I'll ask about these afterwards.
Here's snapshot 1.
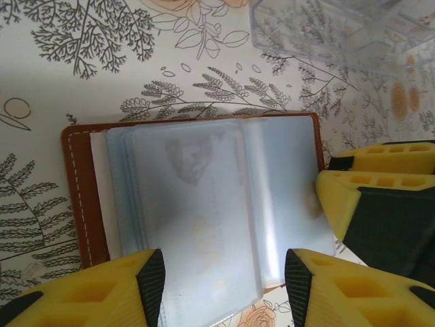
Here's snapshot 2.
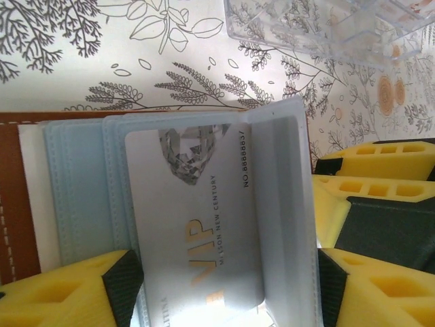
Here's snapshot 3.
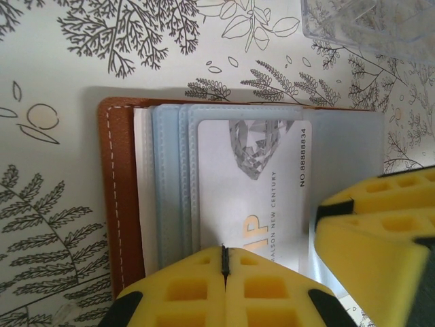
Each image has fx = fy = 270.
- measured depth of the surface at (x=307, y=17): 134 millimeters.
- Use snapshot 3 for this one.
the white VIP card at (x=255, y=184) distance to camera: 100 millimeters.
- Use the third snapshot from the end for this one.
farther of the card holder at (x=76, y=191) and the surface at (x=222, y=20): The surface at (x=222, y=20).
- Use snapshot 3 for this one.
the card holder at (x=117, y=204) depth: 83 millimeters.
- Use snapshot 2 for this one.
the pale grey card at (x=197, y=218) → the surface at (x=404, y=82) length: 308 millimeters.
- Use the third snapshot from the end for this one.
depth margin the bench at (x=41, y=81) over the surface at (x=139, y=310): 26 millimeters.
